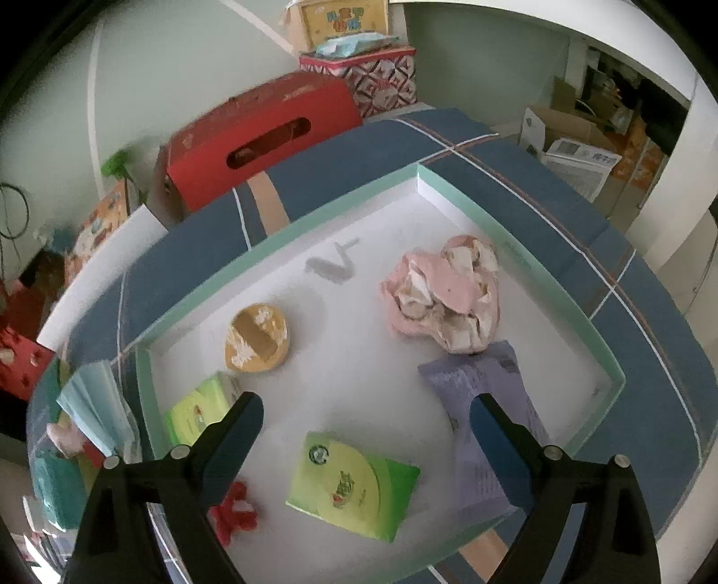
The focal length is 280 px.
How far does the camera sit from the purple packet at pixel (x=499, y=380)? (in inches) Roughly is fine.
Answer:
The purple packet at pixel (x=499, y=380) sits about 5 inches away.
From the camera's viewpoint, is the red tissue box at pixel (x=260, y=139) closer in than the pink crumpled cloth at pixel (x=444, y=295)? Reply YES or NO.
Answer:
NO.
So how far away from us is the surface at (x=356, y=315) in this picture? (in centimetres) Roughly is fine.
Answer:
About 19 centimetres from the camera.
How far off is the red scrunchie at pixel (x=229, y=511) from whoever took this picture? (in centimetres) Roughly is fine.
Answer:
Its depth is about 12 centimetres.
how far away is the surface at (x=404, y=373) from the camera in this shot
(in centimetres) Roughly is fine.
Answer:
Estimated at 17 centimetres.
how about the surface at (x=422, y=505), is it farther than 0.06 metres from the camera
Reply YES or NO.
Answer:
YES.
